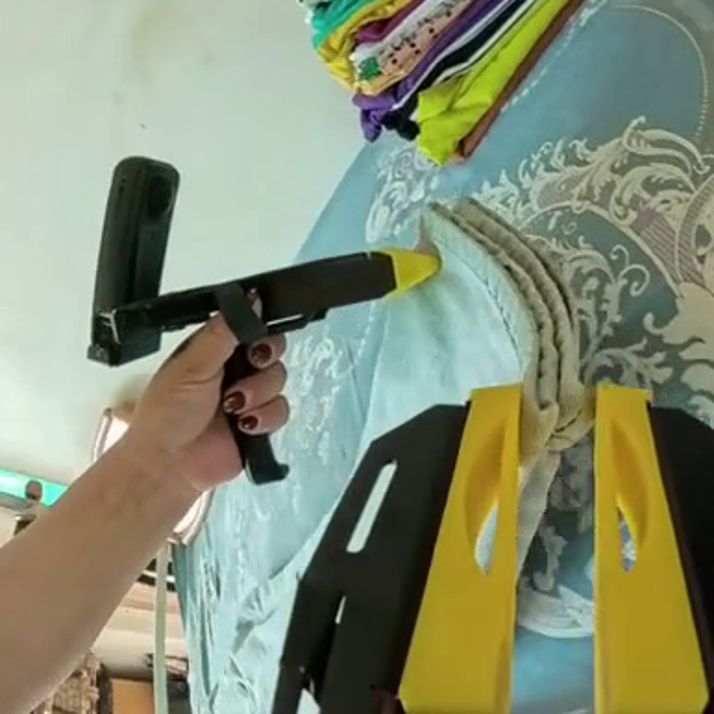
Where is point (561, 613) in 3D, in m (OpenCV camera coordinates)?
(0.116, 0.157, 0.275)

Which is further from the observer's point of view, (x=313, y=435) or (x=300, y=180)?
(x=300, y=180)

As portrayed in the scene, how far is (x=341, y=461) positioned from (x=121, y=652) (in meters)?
2.657

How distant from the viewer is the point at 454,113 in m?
0.579

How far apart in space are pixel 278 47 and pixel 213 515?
3.674 ft

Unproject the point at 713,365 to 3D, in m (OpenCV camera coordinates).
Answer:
(0.182, 0.001, 0.225)

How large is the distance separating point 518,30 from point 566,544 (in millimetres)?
547

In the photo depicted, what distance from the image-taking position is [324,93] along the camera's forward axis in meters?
1.044

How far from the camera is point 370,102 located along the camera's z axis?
0.624m

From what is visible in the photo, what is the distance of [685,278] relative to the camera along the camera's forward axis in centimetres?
26.2

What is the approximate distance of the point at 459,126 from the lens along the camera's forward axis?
579 mm

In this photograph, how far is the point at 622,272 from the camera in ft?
1.034

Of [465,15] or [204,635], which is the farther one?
[204,635]

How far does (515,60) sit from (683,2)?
0.216 m

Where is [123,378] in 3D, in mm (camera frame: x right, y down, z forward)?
(-646, 46, 1417)

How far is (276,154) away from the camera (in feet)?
3.685

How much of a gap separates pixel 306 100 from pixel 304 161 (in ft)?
0.435

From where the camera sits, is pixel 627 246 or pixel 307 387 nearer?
pixel 627 246

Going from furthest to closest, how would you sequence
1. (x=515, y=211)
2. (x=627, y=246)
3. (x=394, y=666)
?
(x=515, y=211), (x=627, y=246), (x=394, y=666)

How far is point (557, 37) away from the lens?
50.9 centimetres

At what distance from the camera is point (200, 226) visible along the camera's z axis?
1213 millimetres

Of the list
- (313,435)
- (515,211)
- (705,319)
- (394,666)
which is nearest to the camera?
(394,666)

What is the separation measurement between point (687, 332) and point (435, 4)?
47.6 centimetres
